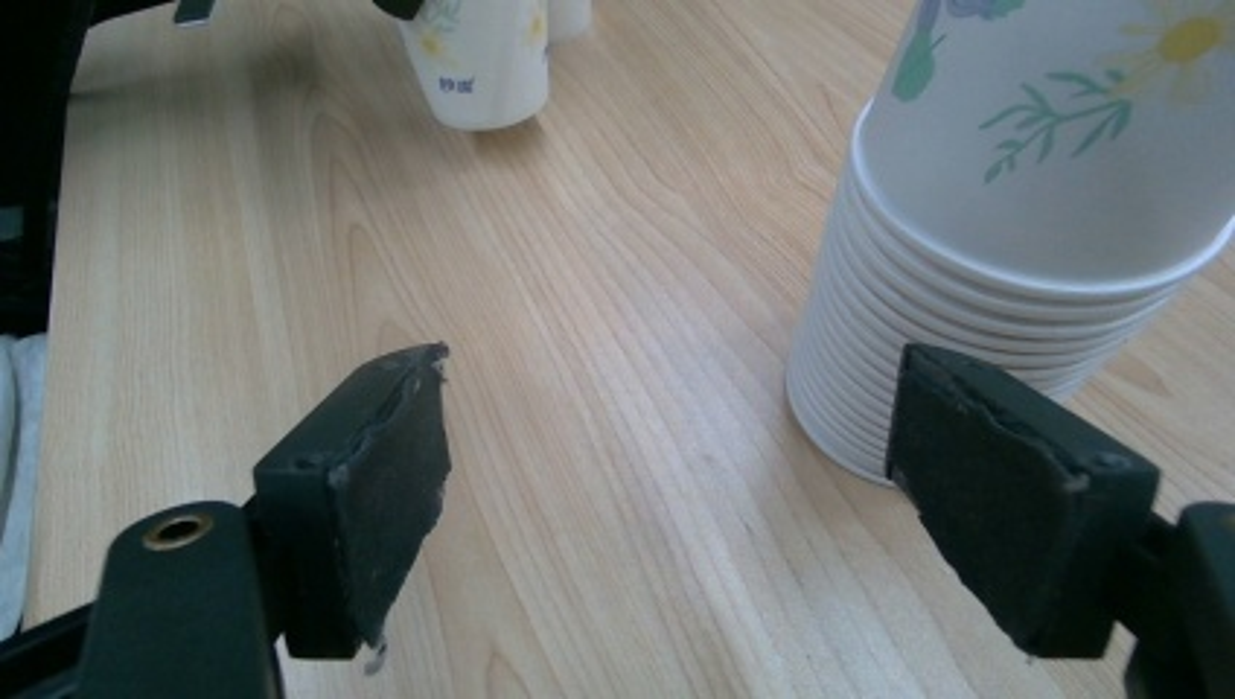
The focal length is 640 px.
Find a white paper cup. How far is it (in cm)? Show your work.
Pixel: (473, 39)
Opposite edges: (415, 65), (546, 65)
Size in pixels = 546 - 415 = 131 px
True size ≈ 5.2 cm
Distance from the camera = focal length * true size / size in pixels = 640 * 5.2 / 131 = 25.4 cm
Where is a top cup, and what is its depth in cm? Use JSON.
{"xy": [1047, 135], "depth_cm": 9.5}
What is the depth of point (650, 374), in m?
0.22
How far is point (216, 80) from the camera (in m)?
0.34
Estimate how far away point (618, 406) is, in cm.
21.4
